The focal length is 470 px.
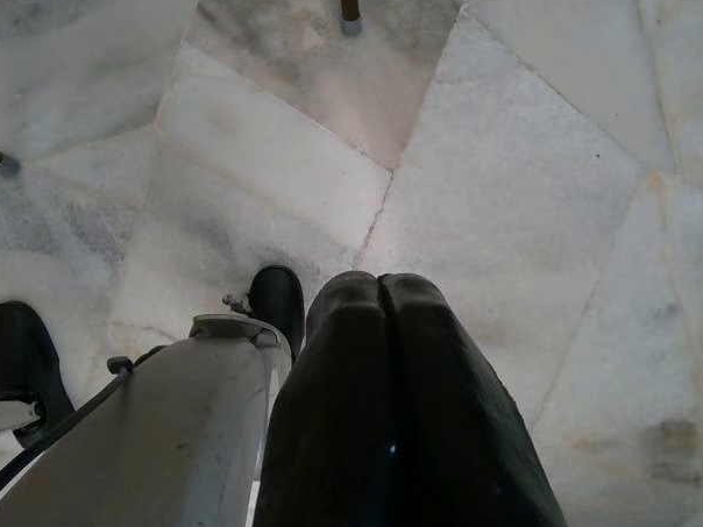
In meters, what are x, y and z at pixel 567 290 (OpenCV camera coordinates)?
(0.303, 0.038, 0.665)

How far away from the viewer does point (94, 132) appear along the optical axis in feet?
1.948

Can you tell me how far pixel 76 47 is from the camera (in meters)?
0.585

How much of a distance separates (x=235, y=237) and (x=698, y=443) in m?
0.732

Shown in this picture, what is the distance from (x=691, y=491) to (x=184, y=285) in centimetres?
79.0

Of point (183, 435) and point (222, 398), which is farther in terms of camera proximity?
point (222, 398)

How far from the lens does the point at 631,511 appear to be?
2.308 feet

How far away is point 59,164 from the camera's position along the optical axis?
0.594 metres

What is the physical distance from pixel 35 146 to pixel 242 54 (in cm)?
28.7

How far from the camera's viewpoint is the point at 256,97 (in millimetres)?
605

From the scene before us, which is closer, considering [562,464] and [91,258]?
[91,258]

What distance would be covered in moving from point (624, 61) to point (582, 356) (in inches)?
16.27

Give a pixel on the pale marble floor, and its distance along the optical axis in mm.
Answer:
(535, 134), 640 mm

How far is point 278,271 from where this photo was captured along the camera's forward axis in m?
0.611

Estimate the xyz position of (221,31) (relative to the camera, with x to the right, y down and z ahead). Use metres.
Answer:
(-0.166, -0.296, 0.595)

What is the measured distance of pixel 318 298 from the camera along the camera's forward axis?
0.292 feet

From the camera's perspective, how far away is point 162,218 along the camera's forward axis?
1.994 ft

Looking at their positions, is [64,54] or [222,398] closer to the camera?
[222,398]
